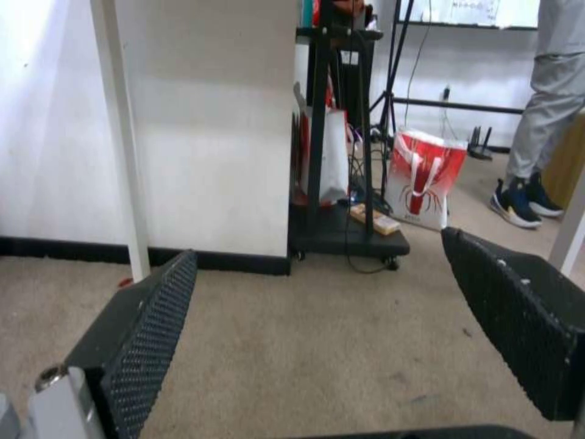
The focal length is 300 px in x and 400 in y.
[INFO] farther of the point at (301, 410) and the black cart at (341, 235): The black cart at (341, 235).
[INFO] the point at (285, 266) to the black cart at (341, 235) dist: 22.0 centimetres.
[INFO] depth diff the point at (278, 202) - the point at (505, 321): 79.6 centimetres.
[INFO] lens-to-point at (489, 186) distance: 196.1 centimetres.
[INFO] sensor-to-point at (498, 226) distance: 143.6 centimetres.
